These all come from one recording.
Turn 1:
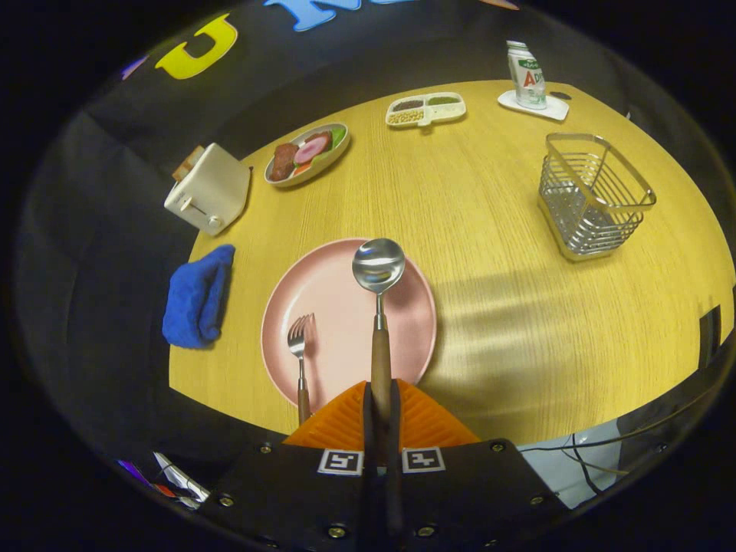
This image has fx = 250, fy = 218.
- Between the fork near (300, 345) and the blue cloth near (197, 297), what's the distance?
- approx. 22.1 cm
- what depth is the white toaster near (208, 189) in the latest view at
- approx. 39.8 cm
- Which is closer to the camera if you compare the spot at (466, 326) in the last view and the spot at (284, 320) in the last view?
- the spot at (466, 326) in the last view
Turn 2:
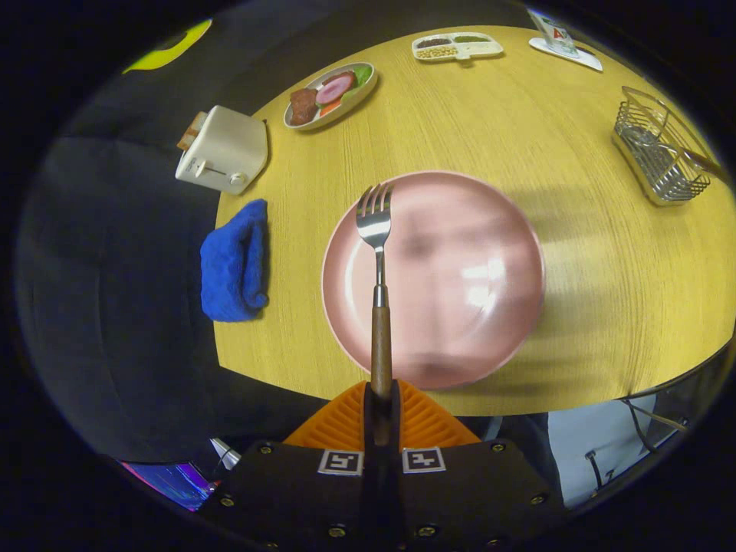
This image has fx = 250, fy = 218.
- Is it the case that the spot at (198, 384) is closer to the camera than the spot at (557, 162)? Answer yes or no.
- no
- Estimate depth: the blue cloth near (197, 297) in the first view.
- approx. 33.6 cm
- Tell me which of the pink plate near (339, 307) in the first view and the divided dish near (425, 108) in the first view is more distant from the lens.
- the divided dish
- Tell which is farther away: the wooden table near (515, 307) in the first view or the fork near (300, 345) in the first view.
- the fork
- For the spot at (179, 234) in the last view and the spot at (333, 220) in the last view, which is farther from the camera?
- the spot at (179, 234) in the last view
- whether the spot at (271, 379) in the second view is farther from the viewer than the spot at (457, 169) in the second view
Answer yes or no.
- yes
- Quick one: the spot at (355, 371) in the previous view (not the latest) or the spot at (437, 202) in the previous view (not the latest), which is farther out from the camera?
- the spot at (437, 202) in the previous view (not the latest)
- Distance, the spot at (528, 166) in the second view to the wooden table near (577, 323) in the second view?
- approx. 17.3 cm
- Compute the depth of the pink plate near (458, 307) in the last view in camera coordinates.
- approx. 20.8 cm
